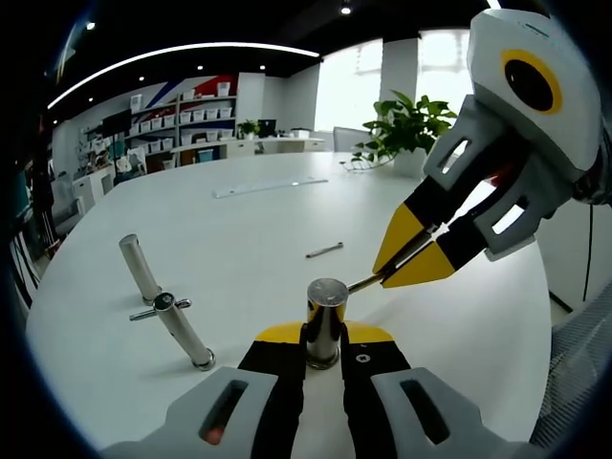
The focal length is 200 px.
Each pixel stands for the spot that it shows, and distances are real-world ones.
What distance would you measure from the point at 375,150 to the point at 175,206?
658mm

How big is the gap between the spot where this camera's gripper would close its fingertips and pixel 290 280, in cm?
8.0

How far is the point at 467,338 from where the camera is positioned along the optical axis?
125 millimetres

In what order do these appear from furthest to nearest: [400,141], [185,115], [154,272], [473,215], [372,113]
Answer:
[185,115] > [372,113] > [400,141] > [154,272] > [473,215]

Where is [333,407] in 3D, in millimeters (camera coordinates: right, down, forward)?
(9, 103, 87)

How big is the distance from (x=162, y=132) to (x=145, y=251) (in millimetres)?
5114

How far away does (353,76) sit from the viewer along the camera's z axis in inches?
107.37

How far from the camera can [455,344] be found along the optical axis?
121mm

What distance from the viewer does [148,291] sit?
5.07 inches

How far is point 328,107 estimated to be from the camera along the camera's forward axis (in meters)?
3.47

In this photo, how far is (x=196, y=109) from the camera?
3.43 meters

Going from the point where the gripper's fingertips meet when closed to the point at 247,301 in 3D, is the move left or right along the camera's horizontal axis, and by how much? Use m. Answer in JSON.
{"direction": "left", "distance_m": 0.064}

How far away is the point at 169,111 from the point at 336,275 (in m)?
5.39

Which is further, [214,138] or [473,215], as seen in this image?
[214,138]

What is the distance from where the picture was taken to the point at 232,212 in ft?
1.03

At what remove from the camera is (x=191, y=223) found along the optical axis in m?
0.28

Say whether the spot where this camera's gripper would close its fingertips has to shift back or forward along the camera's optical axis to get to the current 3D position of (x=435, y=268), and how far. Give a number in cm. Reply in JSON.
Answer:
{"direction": "back", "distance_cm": 2.3}

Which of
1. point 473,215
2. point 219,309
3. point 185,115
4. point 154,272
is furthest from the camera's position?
point 185,115

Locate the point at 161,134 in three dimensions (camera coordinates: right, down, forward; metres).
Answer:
(-3.655, -2.326, 3.198)

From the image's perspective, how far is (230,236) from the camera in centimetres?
25.0

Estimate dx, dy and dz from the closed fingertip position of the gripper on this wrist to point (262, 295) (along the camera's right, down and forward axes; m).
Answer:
(-0.053, -0.005, 0.052)

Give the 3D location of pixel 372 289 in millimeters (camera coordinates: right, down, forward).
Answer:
(52, 52, 184)

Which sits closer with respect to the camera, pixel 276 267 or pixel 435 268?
pixel 435 268

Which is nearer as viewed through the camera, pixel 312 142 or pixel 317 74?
pixel 312 142

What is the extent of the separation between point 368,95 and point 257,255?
3.42m

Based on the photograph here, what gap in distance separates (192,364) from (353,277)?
0.16 metres

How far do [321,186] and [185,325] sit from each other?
440 mm
